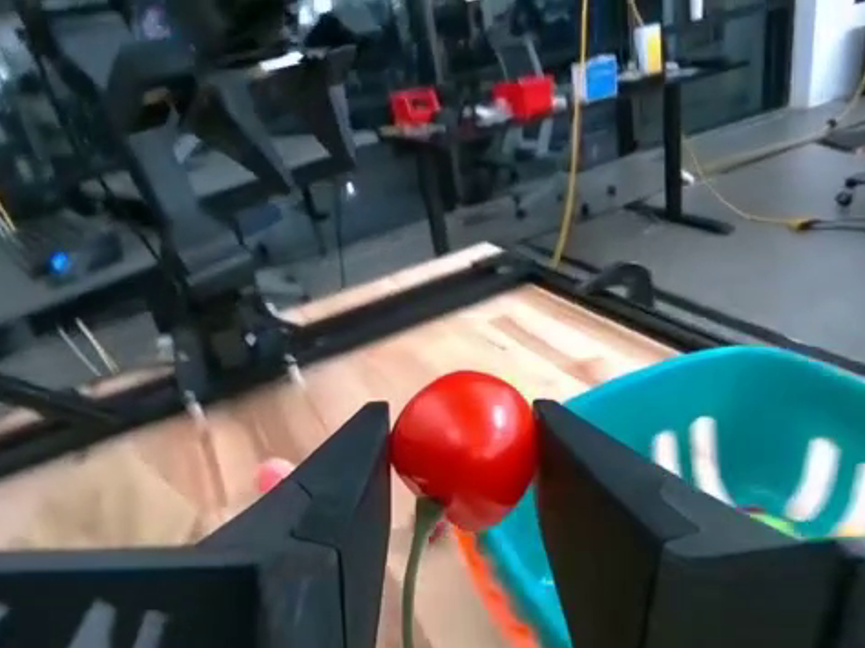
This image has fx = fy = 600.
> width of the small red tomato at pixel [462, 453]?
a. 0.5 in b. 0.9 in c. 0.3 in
b.
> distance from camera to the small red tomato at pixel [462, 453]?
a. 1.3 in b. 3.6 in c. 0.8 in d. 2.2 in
b.
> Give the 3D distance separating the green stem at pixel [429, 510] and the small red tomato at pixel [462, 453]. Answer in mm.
13 mm
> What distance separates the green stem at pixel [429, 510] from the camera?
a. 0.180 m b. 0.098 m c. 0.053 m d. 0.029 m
b.
